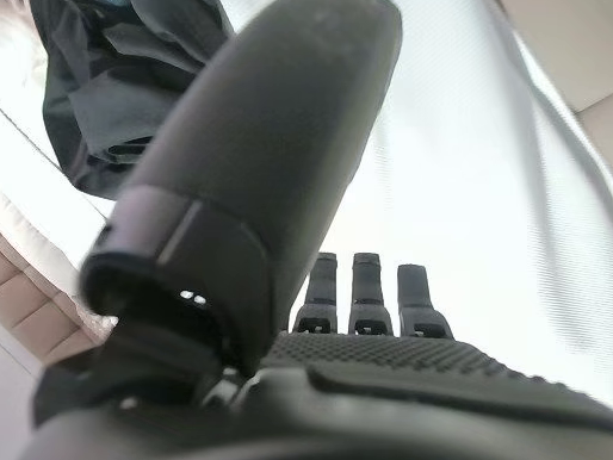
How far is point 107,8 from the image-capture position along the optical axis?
321 mm

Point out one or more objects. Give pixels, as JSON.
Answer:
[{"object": "black garment", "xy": [98, 86]}]

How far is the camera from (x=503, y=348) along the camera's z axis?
0.450m

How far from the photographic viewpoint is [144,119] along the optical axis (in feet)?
1.103

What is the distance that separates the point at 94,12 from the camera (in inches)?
12.64

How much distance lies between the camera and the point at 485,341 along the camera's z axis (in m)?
0.454

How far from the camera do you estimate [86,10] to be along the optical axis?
320mm

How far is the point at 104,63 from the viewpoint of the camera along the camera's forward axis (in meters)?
0.329

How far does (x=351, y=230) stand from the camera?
0.447 metres
